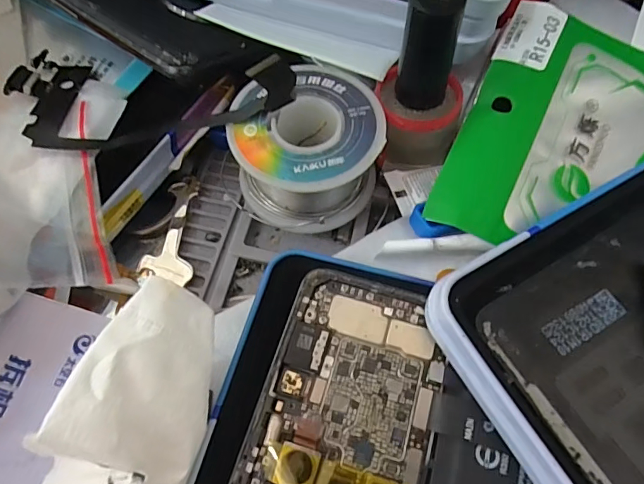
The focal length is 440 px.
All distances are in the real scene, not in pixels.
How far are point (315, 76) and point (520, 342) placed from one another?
11.3 centimetres

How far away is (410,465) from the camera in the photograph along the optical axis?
0.121 meters

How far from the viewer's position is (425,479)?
12.0 centimetres

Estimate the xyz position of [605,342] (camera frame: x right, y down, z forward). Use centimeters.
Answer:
(7.9, 2.8, 12.3)

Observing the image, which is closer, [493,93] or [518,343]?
[518,343]

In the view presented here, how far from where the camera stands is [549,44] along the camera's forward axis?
0.165 meters

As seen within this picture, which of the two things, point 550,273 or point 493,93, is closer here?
point 550,273

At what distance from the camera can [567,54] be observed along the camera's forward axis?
0.166 meters

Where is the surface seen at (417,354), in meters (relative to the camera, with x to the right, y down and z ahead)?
(0.029, 0.034, 0.134)

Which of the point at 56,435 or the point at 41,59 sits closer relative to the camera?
the point at 56,435

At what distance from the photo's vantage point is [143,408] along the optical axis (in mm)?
105

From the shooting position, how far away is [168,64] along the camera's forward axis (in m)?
0.158

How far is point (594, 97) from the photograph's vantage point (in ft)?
0.542

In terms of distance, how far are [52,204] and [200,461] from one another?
99 millimetres

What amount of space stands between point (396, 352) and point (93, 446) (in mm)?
83

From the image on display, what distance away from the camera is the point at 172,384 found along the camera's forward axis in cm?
11.0

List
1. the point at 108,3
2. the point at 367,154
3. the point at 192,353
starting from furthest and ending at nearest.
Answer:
1. the point at 108,3
2. the point at 367,154
3. the point at 192,353

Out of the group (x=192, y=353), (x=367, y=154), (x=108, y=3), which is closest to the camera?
(x=192, y=353)

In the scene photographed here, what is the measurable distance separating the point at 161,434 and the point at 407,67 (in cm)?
13.2

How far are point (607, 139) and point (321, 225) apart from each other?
110 millimetres

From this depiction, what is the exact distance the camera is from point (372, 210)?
0.179 meters

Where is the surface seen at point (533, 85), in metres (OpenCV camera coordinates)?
(0.077, -0.057, 0.162)

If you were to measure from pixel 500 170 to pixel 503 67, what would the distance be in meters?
0.042
